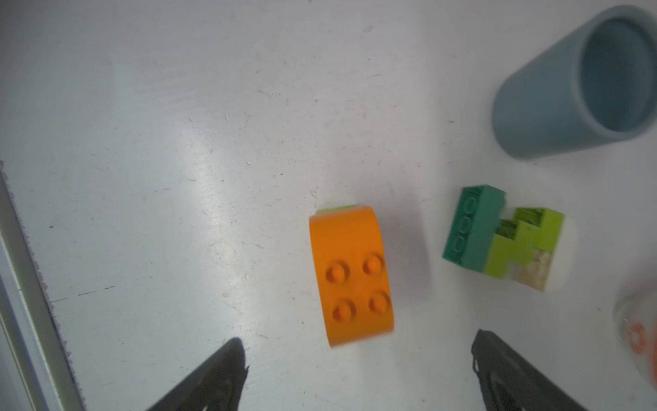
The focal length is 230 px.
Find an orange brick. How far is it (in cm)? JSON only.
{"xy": [352, 274], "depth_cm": 10.3}
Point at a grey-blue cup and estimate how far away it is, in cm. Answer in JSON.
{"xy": [575, 82], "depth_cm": 13.2}
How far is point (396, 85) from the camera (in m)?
0.193
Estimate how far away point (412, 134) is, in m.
0.197
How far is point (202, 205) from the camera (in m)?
0.179
